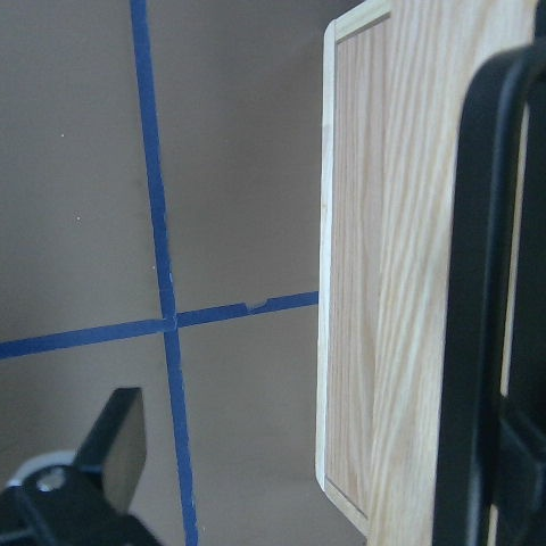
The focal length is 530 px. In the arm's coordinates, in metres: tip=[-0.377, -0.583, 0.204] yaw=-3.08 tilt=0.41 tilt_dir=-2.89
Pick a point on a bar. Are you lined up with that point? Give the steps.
Bar: at (477, 284)
Where the gripper would land: (164, 294)
Offset right in the picture ≈ 0.023 m
Offset up in the picture ≈ 0.040 m
Picture right, in the arm's axes = (cos(yaw), sin(yaw)) = (cos(-3.08), sin(-3.08)) = (-0.998, -0.062)
Picture up, in the arm's axes = (-sin(yaw), cos(yaw)) = (0.062, -0.998)
Move = offset right × picture right + offset up × picture up = 0.023 × (-0.998, -0.062) + 0.040 × (0.062, -0.998) = (-0.020, -0.041) m
Target = tip + move = (-0.377, -0.583) + (-0.020, -0.041) = (-0.397, -0.624) m
Distance to move = √((-0.020)² + (-0.041)²) = 0.046 m
Lined up (within 0.02 m)? 0.046 ≥ 0.02, so no
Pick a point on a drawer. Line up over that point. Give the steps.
Drawer: at (352, 284)
Where the gripper would land: (164, 294)
Offset right in the picture ≈ 0.114 m
Offset up in the picture ≈ 0.005 m
Picture right, in the arm's axes = (cos(yaw), sin(yaw)) = (cos(-3.08), sin(-3.08)) = (-0.998, -0.062)
Picture up, in the arm's axes = (-sin(yaw), cos(yaw)) = (0.062, -0.998)
Move = offset right × picture right + offset up × picture up = 0.114 × (-0.998, -0.062) + 0.005 × (0.062, -0.998) = (-0.113, -0.012) m
Target = tip + move = (-0.377, -0.583) + (-0.113, -0.012) = (-0.490, -0.595) m
Distance to move = √((-0.113)² + (-0.012)²) = 0.114 m
Already lined up (within 0.02 m)? 0.114 ≥ 0.02, so no
